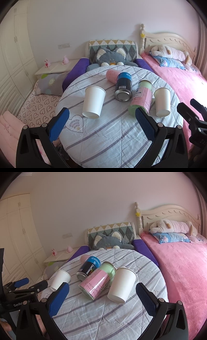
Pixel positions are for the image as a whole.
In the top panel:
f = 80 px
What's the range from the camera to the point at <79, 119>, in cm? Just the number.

23.3

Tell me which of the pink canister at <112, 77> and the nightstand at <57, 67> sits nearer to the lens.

pink canister

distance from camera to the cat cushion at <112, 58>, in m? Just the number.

0.914

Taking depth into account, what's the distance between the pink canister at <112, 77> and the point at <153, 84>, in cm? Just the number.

21.5

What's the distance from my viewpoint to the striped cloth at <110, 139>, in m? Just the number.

0.180

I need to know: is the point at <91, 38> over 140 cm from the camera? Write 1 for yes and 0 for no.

0

